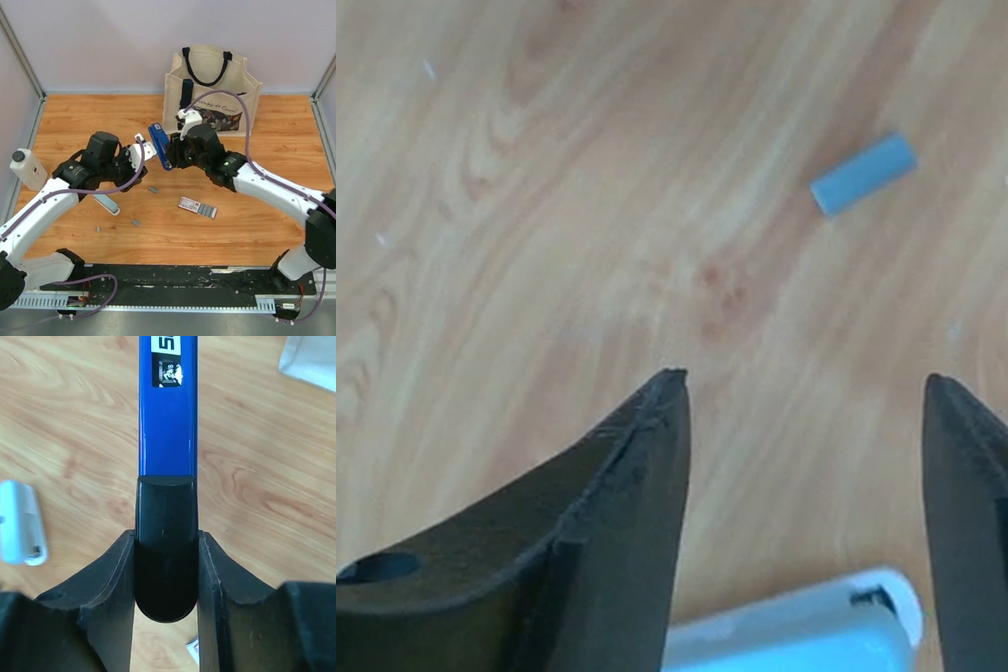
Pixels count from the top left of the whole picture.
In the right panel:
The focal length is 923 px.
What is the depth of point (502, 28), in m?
0.329
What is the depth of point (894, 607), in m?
0.305
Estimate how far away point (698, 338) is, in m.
0.322
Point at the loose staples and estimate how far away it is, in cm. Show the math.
Location: (864, 173)
Edges: (815, 203), (908, 147)
Apparent size = sqrt((908 - 815)**2 + (203 - 147)**2) = 109 px
Actual size ~ 3.6 cm
Distance = focal length * actual size / apparent size = 923 * 3.6 / 109 = 30.5 cm
